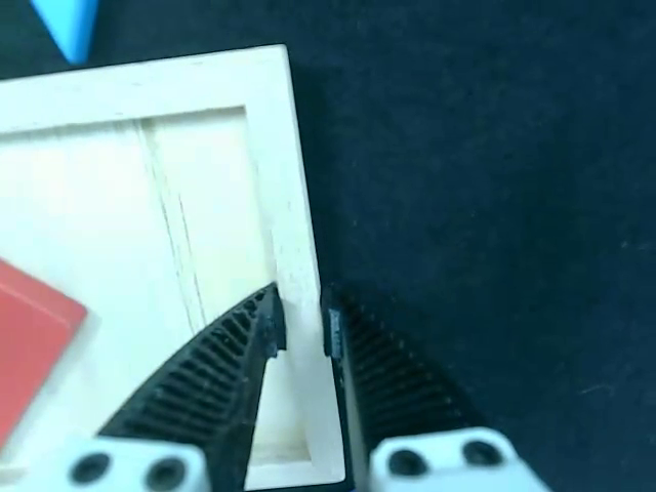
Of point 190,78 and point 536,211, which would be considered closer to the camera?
point 190,78

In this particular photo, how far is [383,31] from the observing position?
0.391 feet

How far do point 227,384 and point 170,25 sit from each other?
0.278 ft

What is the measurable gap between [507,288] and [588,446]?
0.080 m

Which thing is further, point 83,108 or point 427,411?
point 83,108

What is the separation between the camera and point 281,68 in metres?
0.110

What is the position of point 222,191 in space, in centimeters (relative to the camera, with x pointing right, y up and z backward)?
(-2.8, 1.3, -13.1)

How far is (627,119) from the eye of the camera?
13.3 centimetres

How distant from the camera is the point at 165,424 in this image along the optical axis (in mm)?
84

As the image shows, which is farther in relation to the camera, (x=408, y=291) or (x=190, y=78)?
(x=408, y=291)

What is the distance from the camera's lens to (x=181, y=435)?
82mm

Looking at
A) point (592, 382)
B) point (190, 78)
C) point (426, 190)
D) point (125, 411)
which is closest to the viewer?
point (125, 411)

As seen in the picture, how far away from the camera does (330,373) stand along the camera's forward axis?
0.458 feet

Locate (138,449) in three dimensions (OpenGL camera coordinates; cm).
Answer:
(-3.0, -3.4, -7.5)

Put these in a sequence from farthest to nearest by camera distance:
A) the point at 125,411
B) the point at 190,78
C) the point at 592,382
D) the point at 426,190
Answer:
1. the point at 592,382
2. the point at 426,190
3. the point at 190,78
4. the point at 125,411

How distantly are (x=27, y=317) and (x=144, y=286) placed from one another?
3.3 cm

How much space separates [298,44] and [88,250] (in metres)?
0.083

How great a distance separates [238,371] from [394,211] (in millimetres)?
65

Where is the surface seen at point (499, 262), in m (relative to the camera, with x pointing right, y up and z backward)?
(0.055, -0.007, -0.145)

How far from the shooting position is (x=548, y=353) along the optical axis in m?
0.159

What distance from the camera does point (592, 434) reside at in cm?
17.3

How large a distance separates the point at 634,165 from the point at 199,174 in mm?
127

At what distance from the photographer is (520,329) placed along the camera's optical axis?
6.07 inches
